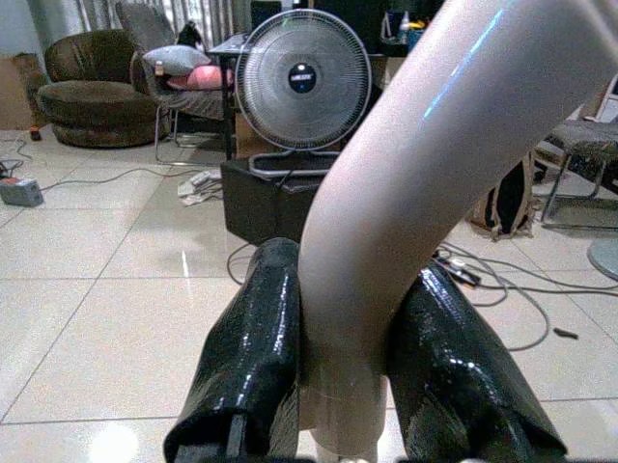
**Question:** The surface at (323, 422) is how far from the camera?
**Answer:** 3.4 in

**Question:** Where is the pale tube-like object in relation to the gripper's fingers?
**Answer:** It is between the two fingers.

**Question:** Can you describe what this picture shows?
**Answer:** A gripper with shiny black fingers is around a pale, smooth, tube-like object in a room with a tiled floor, chairs, loose cables and a large fan.

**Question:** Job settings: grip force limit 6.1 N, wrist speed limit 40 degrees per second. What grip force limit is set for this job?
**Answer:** 6.1 N

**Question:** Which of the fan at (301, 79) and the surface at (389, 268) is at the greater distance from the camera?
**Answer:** the fan at (301, 79)

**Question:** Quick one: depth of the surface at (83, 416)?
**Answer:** 34.1 in

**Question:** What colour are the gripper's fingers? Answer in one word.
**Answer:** Black

